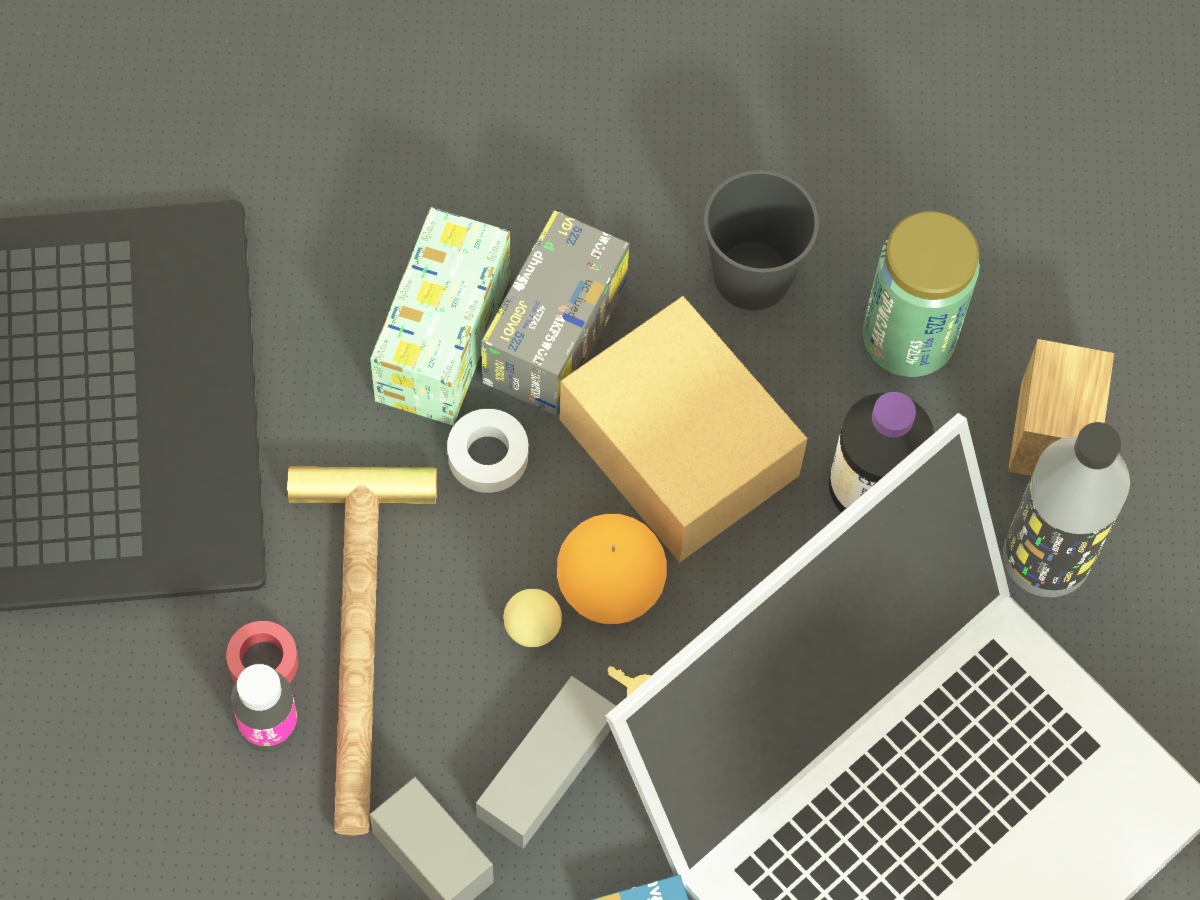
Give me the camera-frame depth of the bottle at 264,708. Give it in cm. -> That's 206 centimeters.
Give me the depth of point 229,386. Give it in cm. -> That's 223 centimeters.
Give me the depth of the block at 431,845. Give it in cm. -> That's 205 centimeters.
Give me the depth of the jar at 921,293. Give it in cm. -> That's 213 centimeters.
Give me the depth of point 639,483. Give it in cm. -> That's 216 centimeters.
